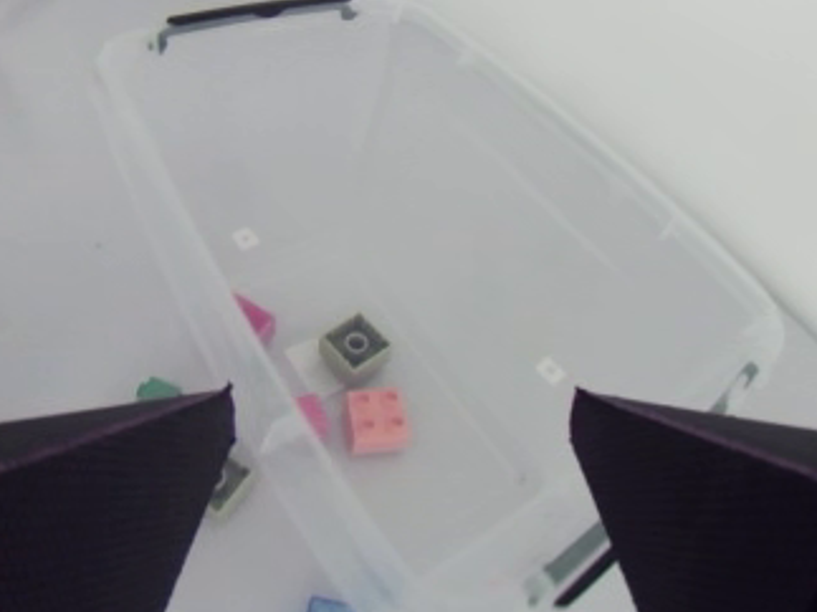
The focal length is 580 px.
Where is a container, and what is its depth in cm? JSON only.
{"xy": [362, 180], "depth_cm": 39.2}
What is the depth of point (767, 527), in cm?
4.9
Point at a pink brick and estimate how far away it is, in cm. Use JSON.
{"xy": [378, 423], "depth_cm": 30.3}
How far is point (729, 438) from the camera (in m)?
0.060
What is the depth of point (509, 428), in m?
0.341
